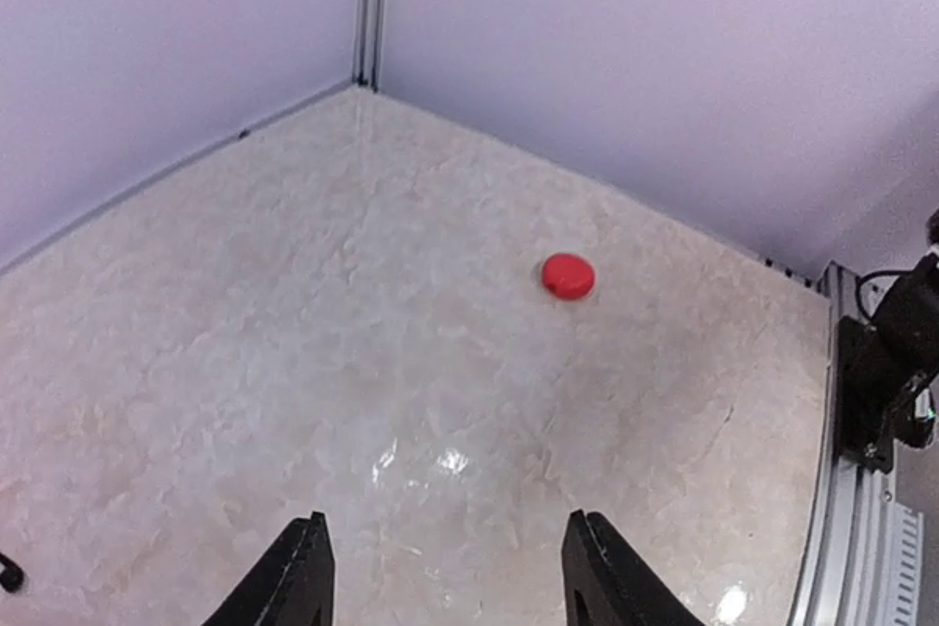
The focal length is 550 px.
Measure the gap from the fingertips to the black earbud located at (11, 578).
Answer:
Approximately 32.9 cm
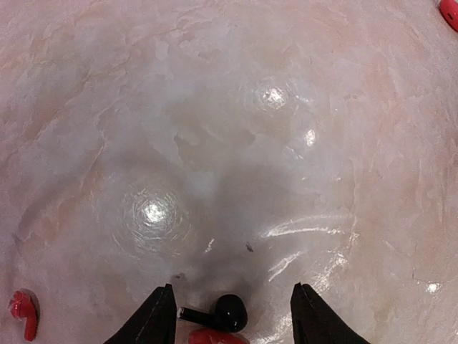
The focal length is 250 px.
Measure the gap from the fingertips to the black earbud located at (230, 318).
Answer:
Approximately 1.6 cm
